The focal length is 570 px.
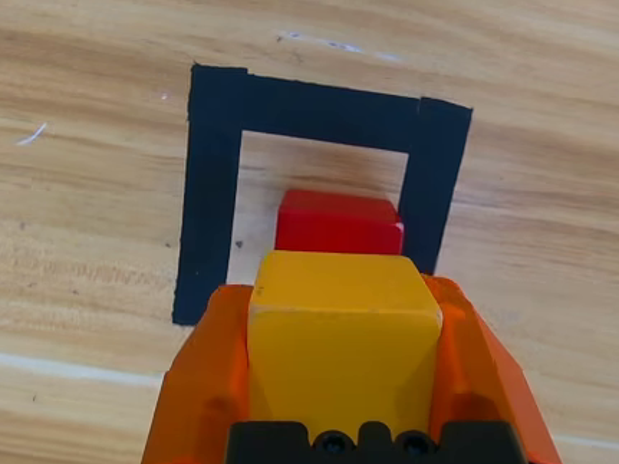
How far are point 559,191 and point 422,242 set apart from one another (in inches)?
2.14

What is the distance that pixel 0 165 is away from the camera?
218 millimetres

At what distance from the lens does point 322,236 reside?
18.0 centimetres

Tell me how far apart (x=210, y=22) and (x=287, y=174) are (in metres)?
0.060

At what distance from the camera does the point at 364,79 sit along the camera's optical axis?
20.5 centimetres

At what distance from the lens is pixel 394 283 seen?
125 mm

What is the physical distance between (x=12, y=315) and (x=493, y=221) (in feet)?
0.658

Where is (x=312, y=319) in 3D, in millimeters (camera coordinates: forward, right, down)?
(111, 1, 17)

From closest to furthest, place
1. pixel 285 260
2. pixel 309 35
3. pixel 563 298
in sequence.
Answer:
pixel 285 260 < pixel 309 35 < pixel 563 298

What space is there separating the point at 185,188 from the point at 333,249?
0.070 m

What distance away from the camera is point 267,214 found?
0.220 meters

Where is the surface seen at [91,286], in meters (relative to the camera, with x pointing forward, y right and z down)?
(0.229, -0.089, 0.022)

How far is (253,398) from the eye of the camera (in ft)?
0.379

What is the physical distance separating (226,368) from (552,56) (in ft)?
0.538

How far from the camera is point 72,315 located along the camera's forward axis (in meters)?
0.233

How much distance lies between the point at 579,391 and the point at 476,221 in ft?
0.295

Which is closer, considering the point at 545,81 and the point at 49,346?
the point at 545,81

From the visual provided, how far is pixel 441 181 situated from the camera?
0.214 m

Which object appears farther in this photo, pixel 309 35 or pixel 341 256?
pixel 309 35

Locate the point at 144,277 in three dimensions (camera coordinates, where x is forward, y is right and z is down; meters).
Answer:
(0.228, -0.067, 0.019)

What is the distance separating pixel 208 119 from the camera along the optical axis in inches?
8.29

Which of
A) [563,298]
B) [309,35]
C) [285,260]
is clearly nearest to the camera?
[285,260]

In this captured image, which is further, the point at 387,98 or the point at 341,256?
the point at 387,98
